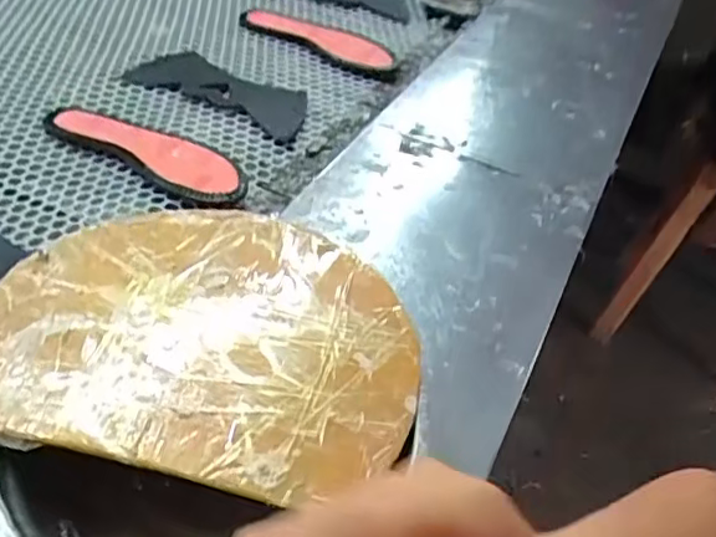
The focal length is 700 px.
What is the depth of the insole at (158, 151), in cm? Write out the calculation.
Opposite edges: (48, 113), (246, 192)
True size ≈ 20.0 cm
Size in the image = √((246 − 48)² + (192 − 113)²) = 213 px
Distance = focal length × true size / size in the image = 700 × 20.0 / 213 = 65.7 cm
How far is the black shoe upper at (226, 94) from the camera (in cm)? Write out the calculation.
Opposite edges: (140, 63), (302, 127)
True size ≈ 18.9 cm
Size in the image = √((302 − 140)² + (127 − 63)²) = 174 px
Distance = focal length × true size / size in the image = 700 × 18.9 / 174 = 76.0 cm
